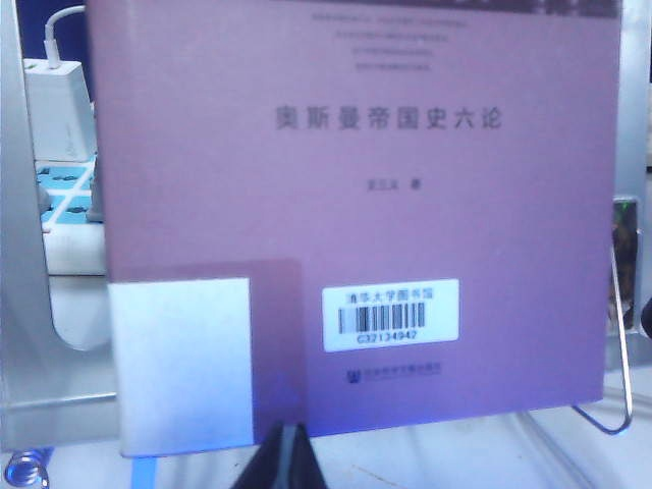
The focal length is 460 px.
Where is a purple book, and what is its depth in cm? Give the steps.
Location: (357, 204)
Opposite edges: (106, 229), (610, 229)
Apparent size = 610 - 106 = 504 px
True size ≈ 14.8 cm
Distance = focal length × true size / apparent size = 460 × 14.8 / 504 = 13.5 cm
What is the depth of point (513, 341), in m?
0.145
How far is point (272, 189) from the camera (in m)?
0.122
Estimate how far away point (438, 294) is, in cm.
13.7
